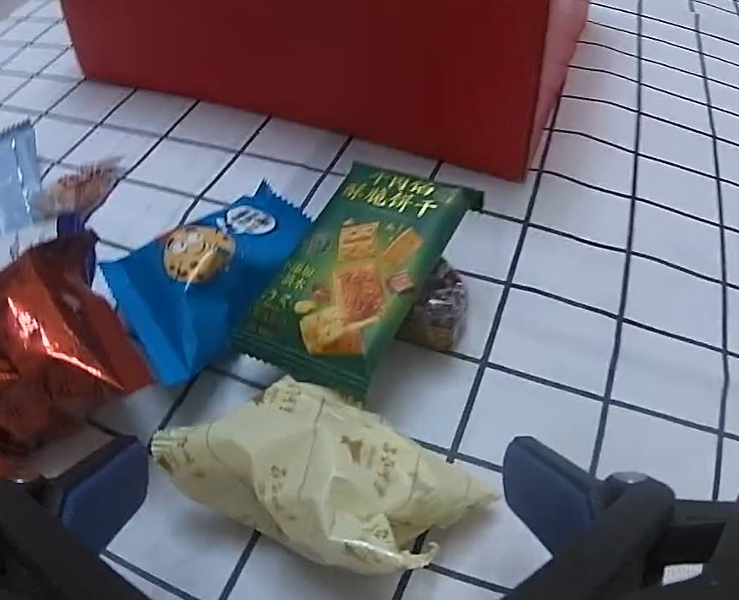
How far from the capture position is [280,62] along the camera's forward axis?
0.935ft

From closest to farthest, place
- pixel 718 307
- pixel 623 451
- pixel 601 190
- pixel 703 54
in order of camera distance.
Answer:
pixel 623 451 → pixel 718 307 → pixel 601 190 → pixel 703 54

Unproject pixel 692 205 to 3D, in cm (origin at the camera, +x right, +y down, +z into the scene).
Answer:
(15.8, -4.5, 27.6)

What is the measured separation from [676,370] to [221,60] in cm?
25.6

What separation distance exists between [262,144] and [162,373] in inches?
6.08

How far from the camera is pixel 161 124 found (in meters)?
0.319

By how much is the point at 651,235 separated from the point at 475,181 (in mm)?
85

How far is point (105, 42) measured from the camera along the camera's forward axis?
12.75 inches

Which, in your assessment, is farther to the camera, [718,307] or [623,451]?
[718,307]

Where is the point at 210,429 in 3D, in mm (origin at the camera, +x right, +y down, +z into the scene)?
(-43, 35, 163)

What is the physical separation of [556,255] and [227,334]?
0.138m

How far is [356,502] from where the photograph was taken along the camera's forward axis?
0.478 feet

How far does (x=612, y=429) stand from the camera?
0.670 feet

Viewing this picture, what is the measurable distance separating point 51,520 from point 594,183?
27.3 centimetres

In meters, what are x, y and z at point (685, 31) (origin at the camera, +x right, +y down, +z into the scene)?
(0.240, -0.199, 0.400)

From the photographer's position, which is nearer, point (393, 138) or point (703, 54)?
point (393, 138)

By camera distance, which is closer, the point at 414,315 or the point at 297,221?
the point at 414,315

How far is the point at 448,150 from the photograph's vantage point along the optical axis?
11.26 inches

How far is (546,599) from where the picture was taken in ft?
0.205

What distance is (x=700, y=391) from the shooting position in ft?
0.697

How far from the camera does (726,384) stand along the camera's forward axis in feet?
0.700

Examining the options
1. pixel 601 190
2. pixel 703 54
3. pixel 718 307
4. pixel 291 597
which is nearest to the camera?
pixel 291 597

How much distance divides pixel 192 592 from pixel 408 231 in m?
0.133
